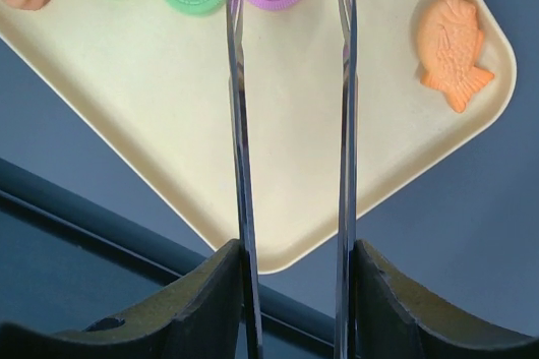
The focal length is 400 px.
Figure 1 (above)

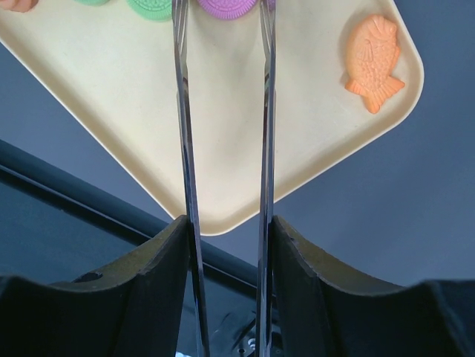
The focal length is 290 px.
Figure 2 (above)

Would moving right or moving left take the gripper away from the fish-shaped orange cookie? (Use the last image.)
left
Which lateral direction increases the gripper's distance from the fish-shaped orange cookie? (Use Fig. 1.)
left
